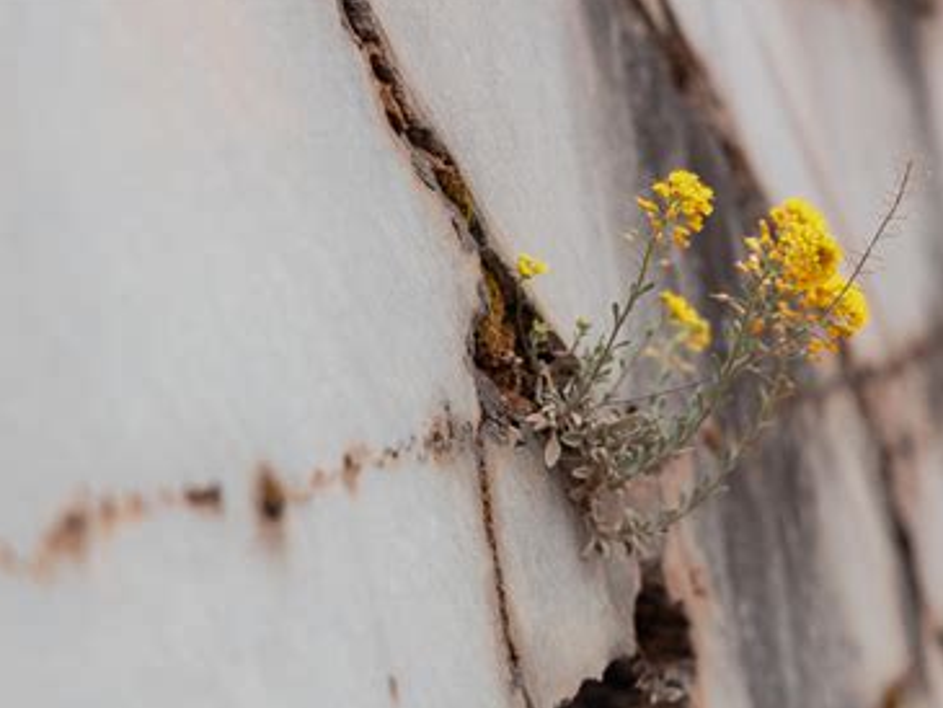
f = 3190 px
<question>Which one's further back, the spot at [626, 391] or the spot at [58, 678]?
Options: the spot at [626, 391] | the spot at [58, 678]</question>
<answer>the spot at [626, 391]</answer>
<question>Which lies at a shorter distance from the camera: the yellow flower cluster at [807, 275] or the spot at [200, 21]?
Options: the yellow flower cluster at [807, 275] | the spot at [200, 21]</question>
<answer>the spot at [200, 21]</answer>
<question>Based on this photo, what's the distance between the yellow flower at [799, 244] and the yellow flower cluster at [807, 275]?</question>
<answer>1 centimetre</answer>
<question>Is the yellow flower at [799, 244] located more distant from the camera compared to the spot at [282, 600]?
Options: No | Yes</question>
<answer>Yes</answer>
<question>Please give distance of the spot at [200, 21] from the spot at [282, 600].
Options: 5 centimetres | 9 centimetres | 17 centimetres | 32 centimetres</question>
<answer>17 centimetres</answer>
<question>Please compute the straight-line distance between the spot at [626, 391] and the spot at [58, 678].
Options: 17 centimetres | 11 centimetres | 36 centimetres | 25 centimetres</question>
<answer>36 centimetres</answer>
